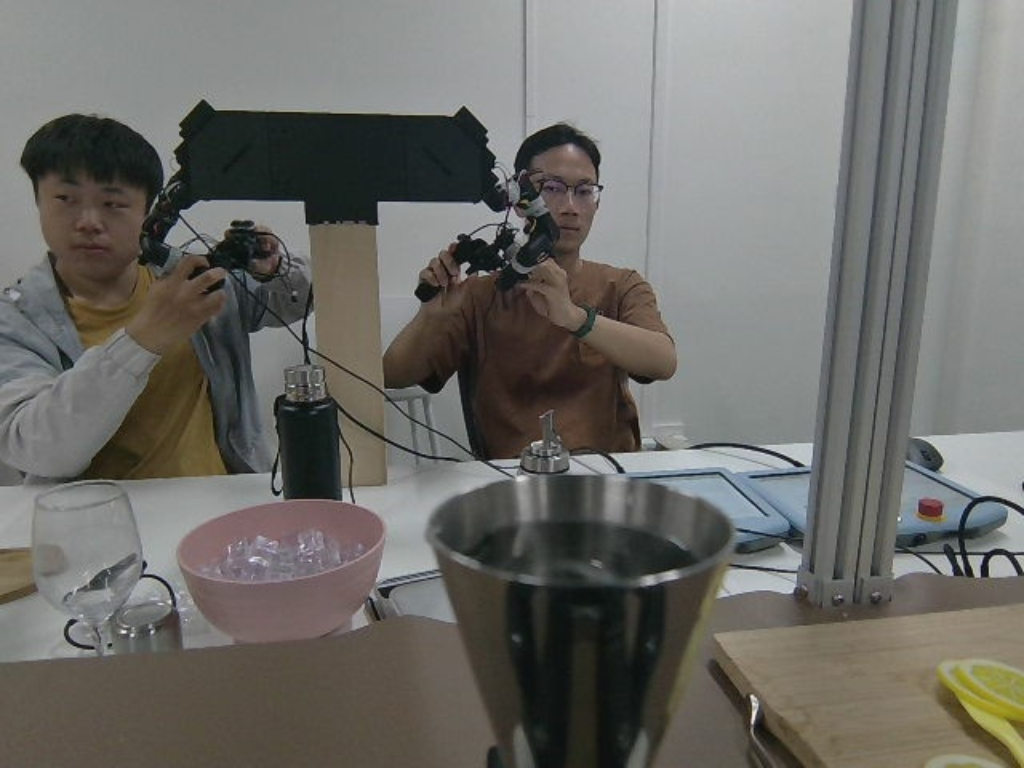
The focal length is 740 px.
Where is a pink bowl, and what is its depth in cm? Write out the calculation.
Location: (308, 607)
Opposite edges: (184, 577), (380, 563)
Size in the image = sqrt((380 - 184)^2 + (577 - 563)^2) = 196 px
True size ≈ 17.0 cm
Distance = focal length * true size / size in the image = 740 * 17.0 / 196 = 64.2 cm
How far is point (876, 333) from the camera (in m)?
0.533
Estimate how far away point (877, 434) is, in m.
0.551
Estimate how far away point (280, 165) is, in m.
1.020
